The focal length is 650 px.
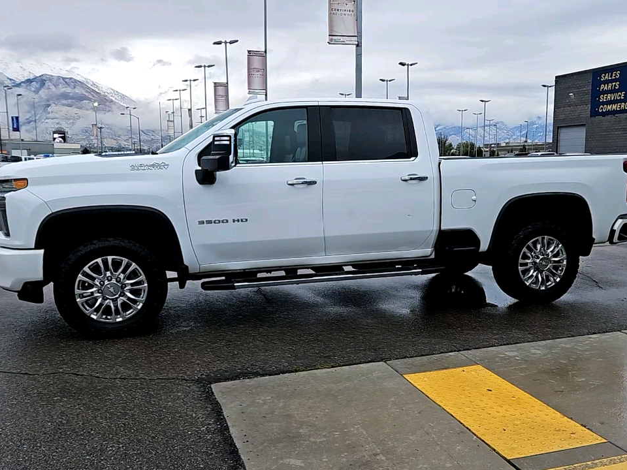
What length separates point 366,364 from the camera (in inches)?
189

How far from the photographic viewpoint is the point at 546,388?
4265 millimetres

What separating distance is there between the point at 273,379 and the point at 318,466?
1256 millimetres

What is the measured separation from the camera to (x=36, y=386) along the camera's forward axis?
4438mm

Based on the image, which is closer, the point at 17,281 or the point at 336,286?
the point at 17,281

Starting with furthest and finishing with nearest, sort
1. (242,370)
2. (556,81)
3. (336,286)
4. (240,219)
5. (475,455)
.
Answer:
(556,81), (336,286), (240,219), (242,370), (475,455)

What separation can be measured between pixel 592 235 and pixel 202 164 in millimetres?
3996

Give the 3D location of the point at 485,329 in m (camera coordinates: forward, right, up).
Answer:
(5.68, 1.52, -0.84)

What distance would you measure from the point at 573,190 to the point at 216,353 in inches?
151

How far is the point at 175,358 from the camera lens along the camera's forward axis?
5.01m

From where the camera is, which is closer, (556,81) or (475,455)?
(475,455)

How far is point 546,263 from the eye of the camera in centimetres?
648

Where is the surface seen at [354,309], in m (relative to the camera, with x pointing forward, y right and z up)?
(6.48, 0.41, -0.75)

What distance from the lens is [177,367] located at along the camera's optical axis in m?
4.79

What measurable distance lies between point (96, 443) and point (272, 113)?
130 inches

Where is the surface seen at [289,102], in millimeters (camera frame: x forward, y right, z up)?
(5910, -217, 1207)

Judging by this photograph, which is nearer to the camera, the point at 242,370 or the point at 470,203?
the point at 242,370

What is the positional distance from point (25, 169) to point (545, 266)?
4.89 metres

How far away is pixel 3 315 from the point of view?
632cm

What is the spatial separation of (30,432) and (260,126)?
125 inches

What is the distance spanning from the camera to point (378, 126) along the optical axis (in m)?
6.13

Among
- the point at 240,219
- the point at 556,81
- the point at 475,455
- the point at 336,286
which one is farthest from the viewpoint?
the point at 556,81

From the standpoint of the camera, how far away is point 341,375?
458 centimetres
